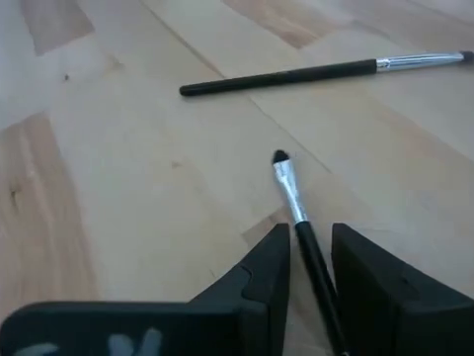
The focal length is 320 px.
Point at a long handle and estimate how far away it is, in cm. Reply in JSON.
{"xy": [361, 67], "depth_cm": 15.7}
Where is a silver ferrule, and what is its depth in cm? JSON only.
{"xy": [284, 171], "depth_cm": 13.1}
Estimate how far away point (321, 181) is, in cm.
12.7
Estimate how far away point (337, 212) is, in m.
0.119
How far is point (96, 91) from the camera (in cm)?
19.0
